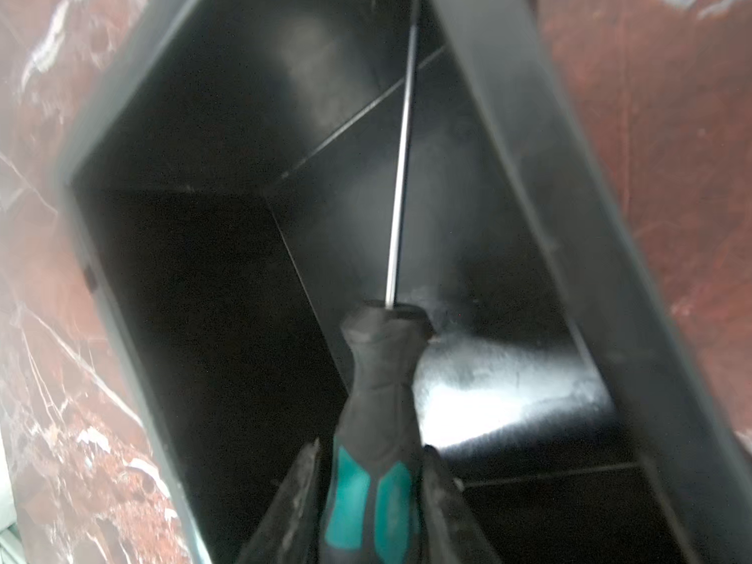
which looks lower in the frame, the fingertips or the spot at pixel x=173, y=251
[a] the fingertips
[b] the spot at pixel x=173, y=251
a

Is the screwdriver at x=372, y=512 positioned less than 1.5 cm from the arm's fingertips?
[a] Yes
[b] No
b

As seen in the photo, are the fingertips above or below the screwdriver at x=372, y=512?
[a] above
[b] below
a

